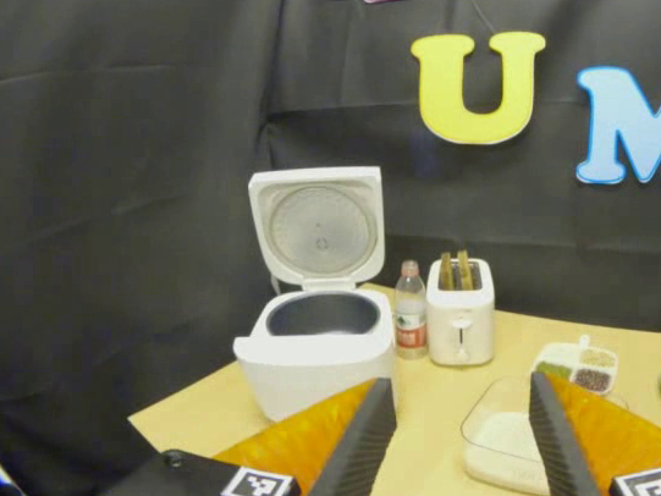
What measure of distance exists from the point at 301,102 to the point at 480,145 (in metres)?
0.69

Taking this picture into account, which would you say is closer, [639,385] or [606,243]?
[639,385]

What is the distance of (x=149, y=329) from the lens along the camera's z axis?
44.34 inches

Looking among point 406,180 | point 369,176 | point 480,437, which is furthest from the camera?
point 406,180

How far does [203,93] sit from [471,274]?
1.03 m

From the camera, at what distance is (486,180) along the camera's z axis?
97.1cm

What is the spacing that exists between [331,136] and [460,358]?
889 millimetres

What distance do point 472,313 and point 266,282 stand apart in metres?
0.94

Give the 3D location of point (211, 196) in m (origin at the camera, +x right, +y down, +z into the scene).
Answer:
(-0.409, -0.183, 1.271)

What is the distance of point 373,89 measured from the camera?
3.657ft

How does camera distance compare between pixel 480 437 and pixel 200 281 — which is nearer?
pixel 480 437

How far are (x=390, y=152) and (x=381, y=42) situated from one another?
1.321 feet

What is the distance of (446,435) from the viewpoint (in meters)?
0.60

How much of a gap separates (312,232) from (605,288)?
78.0 centimetres

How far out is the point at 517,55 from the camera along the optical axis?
790mm

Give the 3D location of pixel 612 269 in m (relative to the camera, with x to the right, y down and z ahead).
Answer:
(0.721, 0.081, 0.818)

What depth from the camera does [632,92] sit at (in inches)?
25.18

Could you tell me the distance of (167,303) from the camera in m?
1.18

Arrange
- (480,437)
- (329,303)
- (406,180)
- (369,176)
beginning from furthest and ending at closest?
(406,180), (329,303), (369,176), (480,437)

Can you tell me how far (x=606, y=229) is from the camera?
0.80 m

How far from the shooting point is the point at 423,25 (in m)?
0.94

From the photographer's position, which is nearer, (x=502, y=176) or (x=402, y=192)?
(x=502, y=176)

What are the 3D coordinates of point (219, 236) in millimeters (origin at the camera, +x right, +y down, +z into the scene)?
(-390, -37, 1319)
